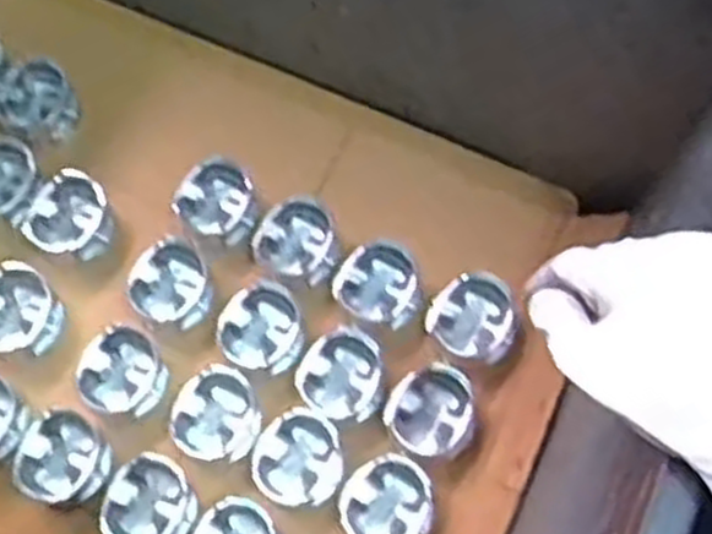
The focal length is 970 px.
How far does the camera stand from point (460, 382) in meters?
0.829

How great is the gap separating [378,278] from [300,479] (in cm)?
19.3

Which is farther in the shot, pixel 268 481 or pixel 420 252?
pixel 420 252

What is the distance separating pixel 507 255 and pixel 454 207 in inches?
2.66

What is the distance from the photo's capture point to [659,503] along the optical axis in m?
0.429

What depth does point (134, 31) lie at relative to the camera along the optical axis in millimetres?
978

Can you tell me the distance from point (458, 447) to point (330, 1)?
15.68 inches

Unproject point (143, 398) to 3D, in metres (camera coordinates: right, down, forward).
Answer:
(-0.181, 0.113, 0.821)

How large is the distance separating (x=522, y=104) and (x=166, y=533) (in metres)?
0.474

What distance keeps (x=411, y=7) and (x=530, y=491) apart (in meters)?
0.403

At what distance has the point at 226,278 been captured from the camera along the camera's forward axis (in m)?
0.882

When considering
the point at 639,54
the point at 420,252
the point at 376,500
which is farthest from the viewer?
the point at 420,252

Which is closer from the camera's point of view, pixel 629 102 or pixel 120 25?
pixel 629 102

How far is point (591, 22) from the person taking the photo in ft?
2.348

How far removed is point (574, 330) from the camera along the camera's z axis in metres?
0.459

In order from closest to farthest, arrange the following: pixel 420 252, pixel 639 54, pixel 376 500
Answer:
pixel 639 54 → pixel 376 500 → pixel 420 252

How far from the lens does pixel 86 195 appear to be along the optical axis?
877 mm

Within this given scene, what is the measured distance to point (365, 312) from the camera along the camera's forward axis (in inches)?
34.67

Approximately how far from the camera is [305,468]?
807mm

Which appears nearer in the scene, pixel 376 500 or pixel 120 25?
pixel 376 500

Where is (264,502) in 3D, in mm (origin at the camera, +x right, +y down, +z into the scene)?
(-77, 198, 812)

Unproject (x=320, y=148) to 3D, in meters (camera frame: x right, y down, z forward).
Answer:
(-0.035, -0.115, 0.943)

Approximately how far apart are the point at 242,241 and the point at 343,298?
107 millimetres
